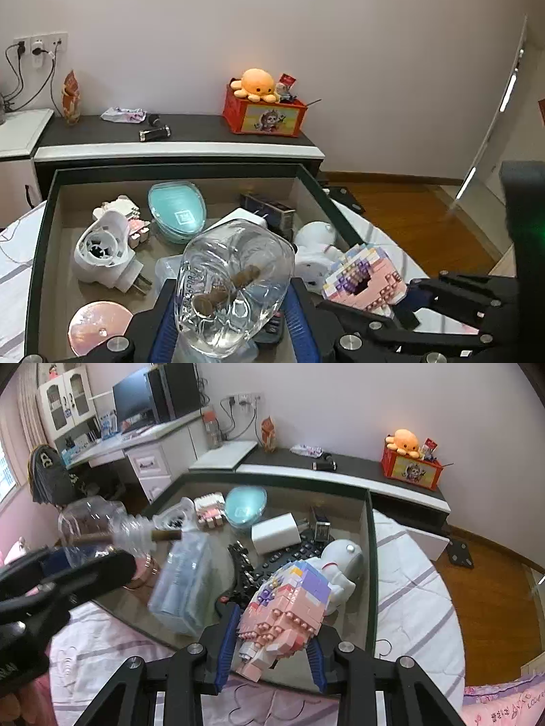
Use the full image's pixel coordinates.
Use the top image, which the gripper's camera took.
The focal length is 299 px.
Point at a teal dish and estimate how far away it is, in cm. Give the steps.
Location: (177, 213)
Edge pixels: (152, 219), (205, 203)
Apparent span = √((205 - 152)² + (219 - 203)²) = 55 px
True span ≈ 5.5 cm
Depth = focal length · true span / apparent span = 299 · 5.5 / 55 = 29.9 cm
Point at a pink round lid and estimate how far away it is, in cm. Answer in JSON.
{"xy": [97, 324], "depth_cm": 15.7}
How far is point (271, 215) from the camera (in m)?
0.30
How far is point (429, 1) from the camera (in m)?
1.18
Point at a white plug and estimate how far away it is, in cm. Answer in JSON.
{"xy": [107, 250], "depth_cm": 22.1}
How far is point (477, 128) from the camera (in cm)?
206.1
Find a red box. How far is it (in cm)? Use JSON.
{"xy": [263, 117], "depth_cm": 123.1}
